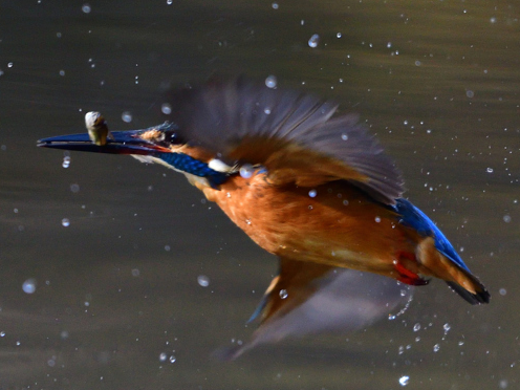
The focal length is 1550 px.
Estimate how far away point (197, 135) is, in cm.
51.2
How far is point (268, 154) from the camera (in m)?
0.521
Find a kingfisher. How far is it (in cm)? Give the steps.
Position in the image: (296, 200)
Opposite edges: (89, 113), (476, 303)
Span in pixels = sqrt((476 - 89)^2 + (303 - 113)^2) = 431 px
Actual span ≈ 14.8 cm
Depth = focal length * actual span / span in pixels = 1550 * 14.8 / 431 = 53.2 cm
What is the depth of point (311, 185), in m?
0.530
